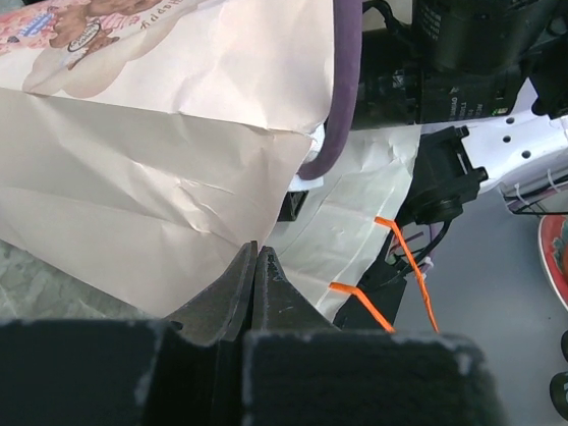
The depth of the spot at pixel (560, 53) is 0.19 m.
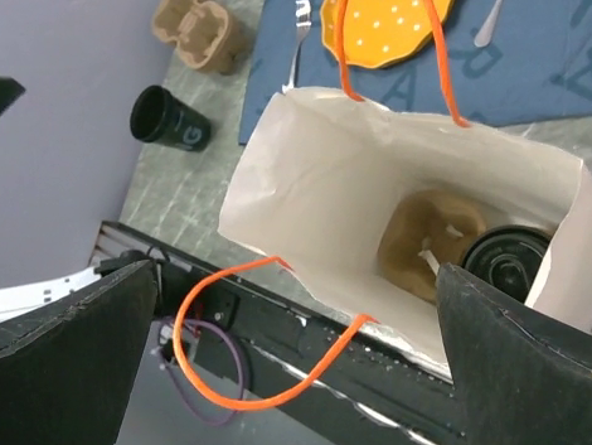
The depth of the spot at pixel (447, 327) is 0.14 m.
